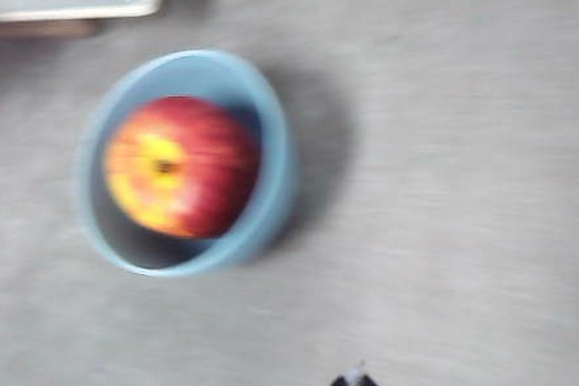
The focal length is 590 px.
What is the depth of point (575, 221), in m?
0.279
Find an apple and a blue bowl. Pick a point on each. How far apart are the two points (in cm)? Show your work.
Apple: pixel (181, 161), depth ≈ 28.9 cm
Blue bowl: pixel (219, 77), depth ≈ 31.7 cm
Gap across the image ≈ 5.2 cm
Depth gap = 31.7 - 28.9 = 2.8 cm
Straight-line distance = √(gap across the image² + depth gap²) = √(5.2² + 2.8²) = 5.9 cm
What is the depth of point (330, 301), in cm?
31.6
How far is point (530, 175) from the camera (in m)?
0.291
